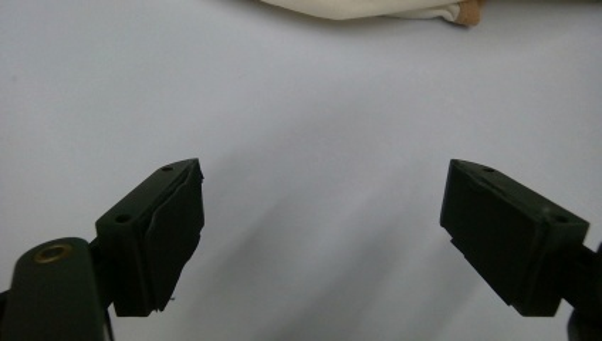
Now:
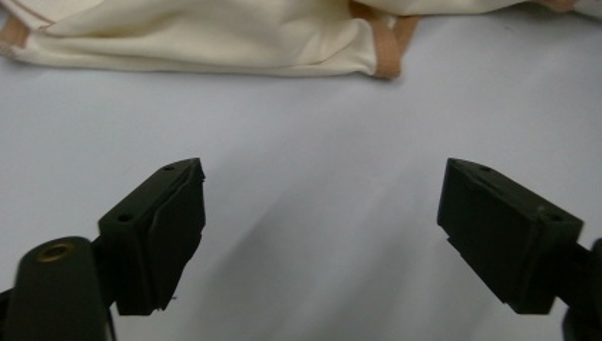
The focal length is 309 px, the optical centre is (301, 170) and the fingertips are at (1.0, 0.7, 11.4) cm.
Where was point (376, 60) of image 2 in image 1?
[459, 8]
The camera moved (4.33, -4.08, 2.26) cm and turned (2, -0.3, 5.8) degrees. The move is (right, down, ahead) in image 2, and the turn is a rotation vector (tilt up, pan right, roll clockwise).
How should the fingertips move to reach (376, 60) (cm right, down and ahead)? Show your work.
Match in image 1: (459, 8)
Lens distortion: small
With the camera's turn undone = (459, 8) rotated by (-2, 0.3, -5.8) degrees = (442, 6)
Parallax in x = 442 - 376 = 66 px
Pixels from centre = 442 - 301 = 141 px
Depth = (focal length * move right - pixels from centre * move ahead) / parallax = (309 * 4.33 - 141 * 2.26) / 66 = (1337.97 - 318.66) / 66 = 1019.31 / 66 = 15.4 cm
Right of the camera = (x - centre x) * depth / focal length = (376 - 301) * 15.4 / 309 = 3.7 cm
Down from the camera = (y - centre y) * depth / focal length = (60 - 170) * 15.4 / 309 = -5.5 cm
From the fingertips = (right, down, depth) - fingertips = (3.7, -5.5, 15.4) - (1.0, 0.7, 11.4) = (2.7, -6.2, 4.0) cm
Between the fingers? no
